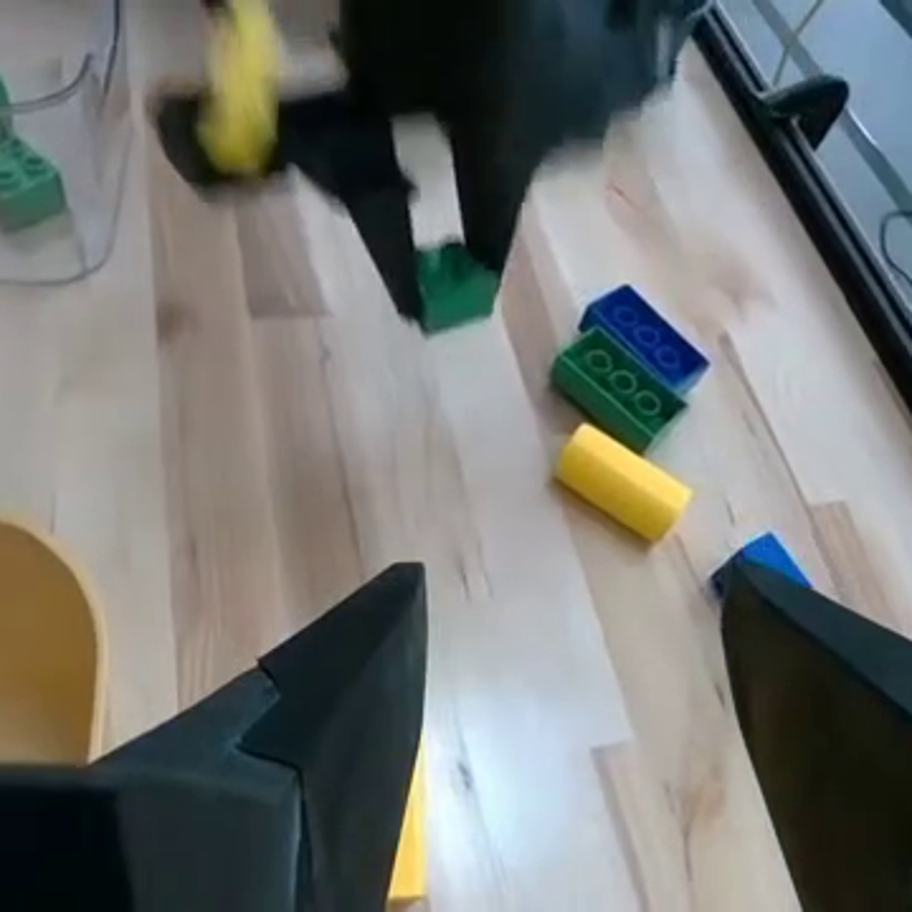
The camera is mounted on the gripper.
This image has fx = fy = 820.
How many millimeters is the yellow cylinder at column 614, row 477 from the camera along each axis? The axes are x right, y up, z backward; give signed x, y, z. [56, -7, -376]
